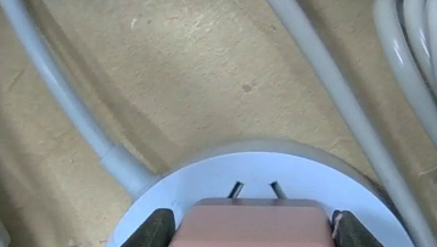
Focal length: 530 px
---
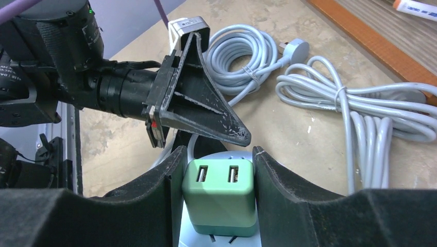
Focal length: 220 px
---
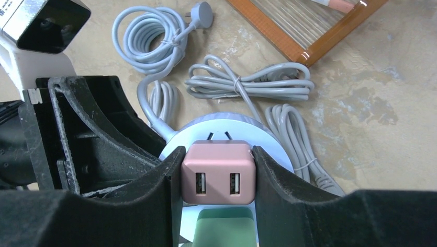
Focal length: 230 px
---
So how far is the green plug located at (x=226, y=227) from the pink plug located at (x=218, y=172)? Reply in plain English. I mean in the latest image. The segment joining the green plug located at (x=226, y=227) and the pink plug located at (x=218, y=172) has a length of 46 millimetres.
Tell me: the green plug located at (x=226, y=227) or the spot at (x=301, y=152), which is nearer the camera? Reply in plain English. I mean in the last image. Between the green plug located at (x=226, y=227) and the spot at (x=301, y=152), the one that comes first in depth is the green plug located at (x=226, y=227).
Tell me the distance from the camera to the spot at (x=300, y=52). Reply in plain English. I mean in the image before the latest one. Judging by eye, the spot at (x=300, y=52) is 306 millimetres from the camera.
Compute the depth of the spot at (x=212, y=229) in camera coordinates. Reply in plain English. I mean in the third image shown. The camera is separated from the spot at (x=212, y=229) by 140 millimetres.
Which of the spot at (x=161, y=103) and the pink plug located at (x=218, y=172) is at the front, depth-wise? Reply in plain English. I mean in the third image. Checking the spot at (x=161, y=103) against the pink plug located at (x=218, y=172), the one with less depth is the pink plug located at (x=218, y=172).
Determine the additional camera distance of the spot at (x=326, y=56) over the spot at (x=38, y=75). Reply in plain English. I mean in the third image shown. The spot at (x=326, y=56) sits deeper in the scene than the spot at (x=38, y=75), by 156 millimetres.
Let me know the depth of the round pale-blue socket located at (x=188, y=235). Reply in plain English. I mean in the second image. The round pale-blue socket located at (x=188, y=235) lies at roughly 131 millimetres from the camera.
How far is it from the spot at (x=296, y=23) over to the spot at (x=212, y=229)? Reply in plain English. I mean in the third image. The vector from the spot at (x=296, y=23) to the spot at (x=212, y=229) has a length of 299 millimetres.
